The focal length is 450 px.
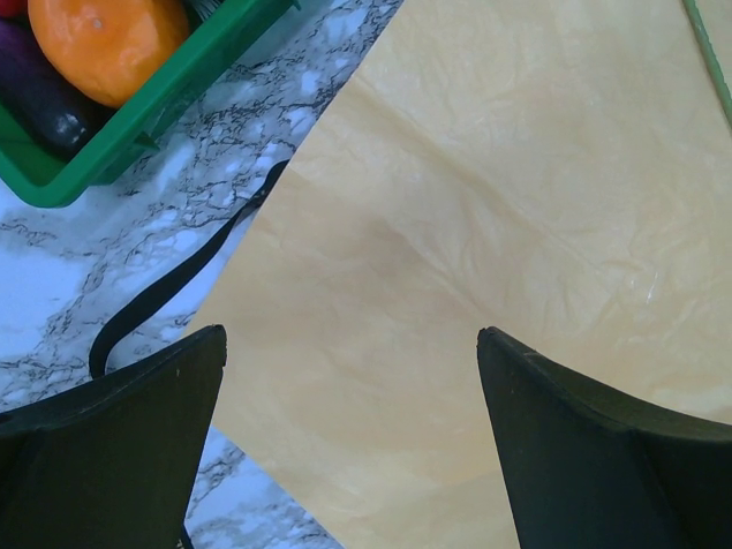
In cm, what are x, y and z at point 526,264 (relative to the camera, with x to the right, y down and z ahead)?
(10.5, -0.6, 29.5)

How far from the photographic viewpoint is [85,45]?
0.238m

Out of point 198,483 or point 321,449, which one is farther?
point 198,483

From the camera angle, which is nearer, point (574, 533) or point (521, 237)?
point (574, 533)

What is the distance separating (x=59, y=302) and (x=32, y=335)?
3.3 centimetres

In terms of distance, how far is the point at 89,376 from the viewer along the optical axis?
1.076 ft

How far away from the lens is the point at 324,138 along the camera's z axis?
271 millimetres

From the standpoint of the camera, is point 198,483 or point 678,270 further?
point 198,483

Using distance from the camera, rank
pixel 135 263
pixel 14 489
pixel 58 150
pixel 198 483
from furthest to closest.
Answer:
pixel 198 483
pixel 135 263
pixel 58 150
pixel 14 489

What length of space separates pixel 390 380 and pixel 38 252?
0.262m

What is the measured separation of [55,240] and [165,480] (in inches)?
10.92

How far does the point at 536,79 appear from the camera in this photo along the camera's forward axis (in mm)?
276

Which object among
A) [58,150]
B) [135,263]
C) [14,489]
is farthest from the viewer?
[135,263]

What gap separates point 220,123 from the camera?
29.6cm

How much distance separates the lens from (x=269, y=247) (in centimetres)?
29.0

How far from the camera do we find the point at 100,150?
0.240 meters

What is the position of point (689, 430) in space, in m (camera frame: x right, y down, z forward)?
(0.047, 0.023, 0.064)

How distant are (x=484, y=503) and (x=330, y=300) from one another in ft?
0.581

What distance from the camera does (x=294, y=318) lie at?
12.02 inches

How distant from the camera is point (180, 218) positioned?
30.7 centimetres

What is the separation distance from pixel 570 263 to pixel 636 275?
44 millimetres

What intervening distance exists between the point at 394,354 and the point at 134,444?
22.2cm

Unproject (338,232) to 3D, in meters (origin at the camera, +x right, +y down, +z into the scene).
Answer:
(-0.018, -0.027, 0.288)
